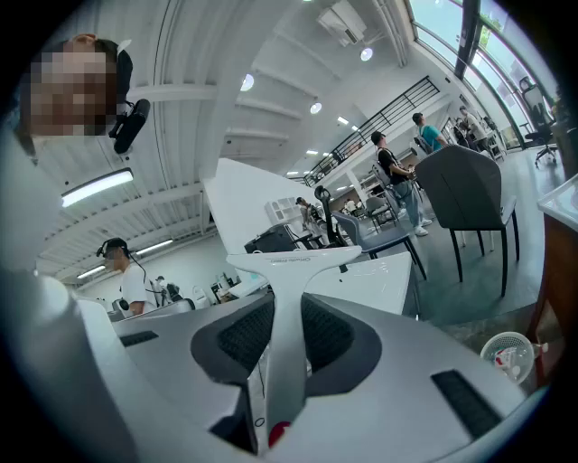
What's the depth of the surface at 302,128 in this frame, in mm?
5336 millimetres
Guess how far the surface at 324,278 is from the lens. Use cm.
79.2 centimetres
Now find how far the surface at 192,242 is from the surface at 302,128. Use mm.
6427 millimetres
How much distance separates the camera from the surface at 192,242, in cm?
411.0 centimetres
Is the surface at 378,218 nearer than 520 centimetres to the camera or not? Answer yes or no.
yes
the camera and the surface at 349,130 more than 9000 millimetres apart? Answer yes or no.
no
